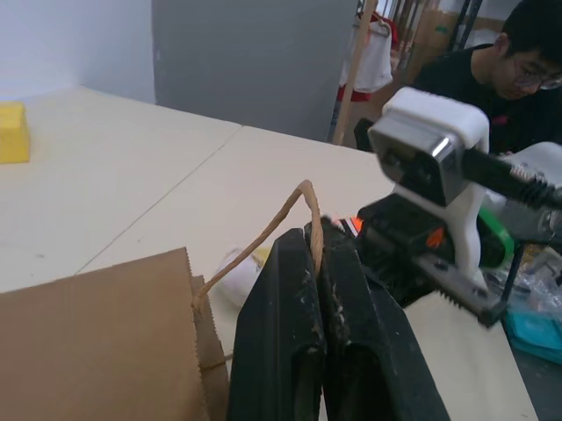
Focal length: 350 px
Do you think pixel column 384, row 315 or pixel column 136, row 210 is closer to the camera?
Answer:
pixel column 384, row 315
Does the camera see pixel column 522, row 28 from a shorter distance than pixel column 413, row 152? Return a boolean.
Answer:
false
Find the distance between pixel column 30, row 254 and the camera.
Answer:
about 34.1 centimeters
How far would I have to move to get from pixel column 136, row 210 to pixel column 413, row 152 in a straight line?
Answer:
about 37.1 centimeters
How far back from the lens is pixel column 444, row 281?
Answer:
about 15.9 centimeters
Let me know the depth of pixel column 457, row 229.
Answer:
about 17.6 centimeters
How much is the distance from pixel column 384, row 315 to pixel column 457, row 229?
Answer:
about 13.2 centimeters
